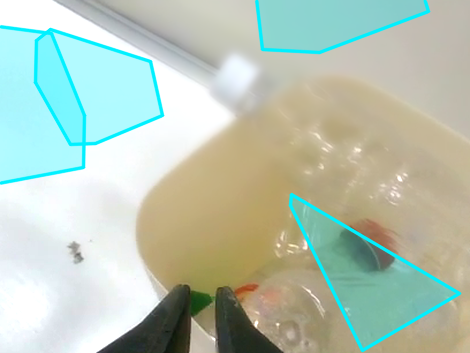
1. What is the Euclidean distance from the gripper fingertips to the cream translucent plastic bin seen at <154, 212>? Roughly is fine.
13 centimeters
